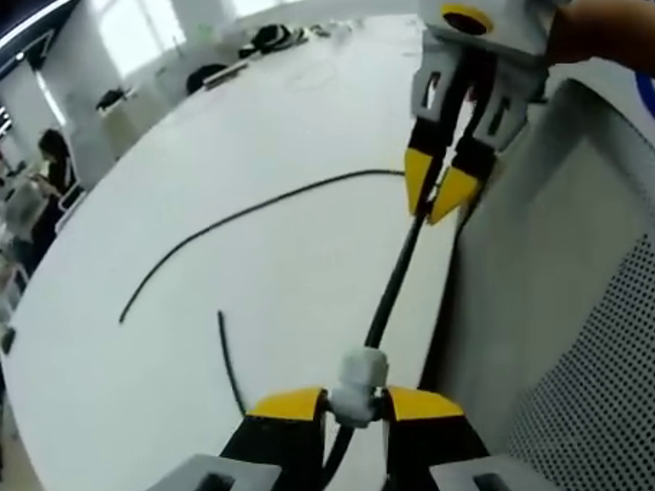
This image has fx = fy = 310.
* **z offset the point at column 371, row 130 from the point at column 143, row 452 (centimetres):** 27.6
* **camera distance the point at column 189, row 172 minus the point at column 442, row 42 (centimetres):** 49.3
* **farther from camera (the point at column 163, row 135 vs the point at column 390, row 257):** point at column 163, row 135
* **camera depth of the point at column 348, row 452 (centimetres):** 23.4
